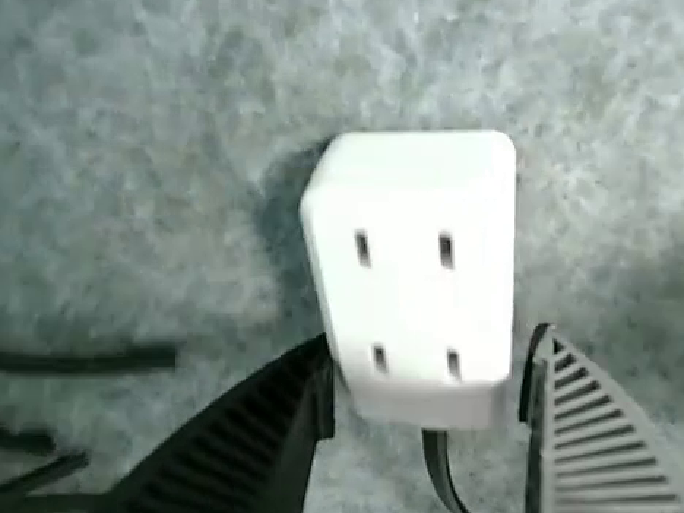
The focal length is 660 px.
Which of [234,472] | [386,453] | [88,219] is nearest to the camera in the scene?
[234,472]

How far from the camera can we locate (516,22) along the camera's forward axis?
0.318 ft

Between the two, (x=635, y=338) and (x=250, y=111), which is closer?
(x=250, y=111)

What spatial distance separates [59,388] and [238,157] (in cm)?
6.8

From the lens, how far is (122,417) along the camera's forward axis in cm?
14.6

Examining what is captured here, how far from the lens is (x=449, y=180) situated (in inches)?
3.63

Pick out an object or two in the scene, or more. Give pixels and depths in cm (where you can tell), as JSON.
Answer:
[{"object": "grey counter", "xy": [665, 86], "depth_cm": 10.2}, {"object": "white outlet socket", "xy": [412, 263], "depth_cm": 10.0}, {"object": "black cord", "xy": [453, 496]}]

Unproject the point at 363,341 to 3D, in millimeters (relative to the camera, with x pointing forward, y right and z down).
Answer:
(112, 4, 14)

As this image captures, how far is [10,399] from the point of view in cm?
14.3

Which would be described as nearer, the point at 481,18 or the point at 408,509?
the point at 481,18

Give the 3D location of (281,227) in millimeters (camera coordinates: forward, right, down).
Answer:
(117, -11, -5)

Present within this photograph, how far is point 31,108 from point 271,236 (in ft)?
0.139

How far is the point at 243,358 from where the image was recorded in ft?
0.446

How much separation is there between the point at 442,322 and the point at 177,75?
0.184 feet

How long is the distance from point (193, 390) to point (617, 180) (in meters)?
0.094

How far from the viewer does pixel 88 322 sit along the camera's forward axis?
0.130 m

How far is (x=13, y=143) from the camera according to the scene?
0.108m

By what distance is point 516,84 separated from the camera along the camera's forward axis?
0.335ft
